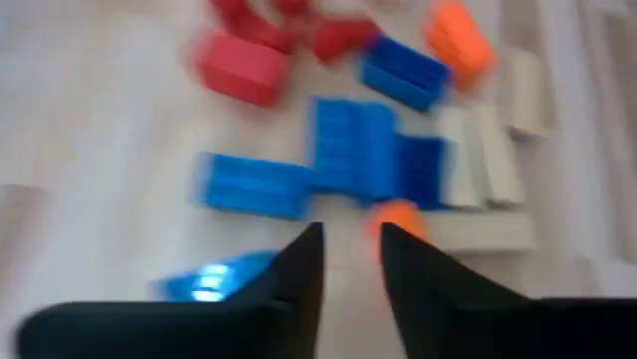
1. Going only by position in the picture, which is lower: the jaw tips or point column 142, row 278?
point column 142, row 278
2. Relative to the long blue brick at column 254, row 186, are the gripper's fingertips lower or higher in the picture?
lower
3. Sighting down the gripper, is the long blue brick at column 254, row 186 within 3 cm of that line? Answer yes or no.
no
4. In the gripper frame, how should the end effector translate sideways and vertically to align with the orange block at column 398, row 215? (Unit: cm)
right by 3.4 cm, down by 2.7 cm
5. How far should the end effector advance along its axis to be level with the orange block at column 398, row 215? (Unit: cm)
approximately 7.3 cm
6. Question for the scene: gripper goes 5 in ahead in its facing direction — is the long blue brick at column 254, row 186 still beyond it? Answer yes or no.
no
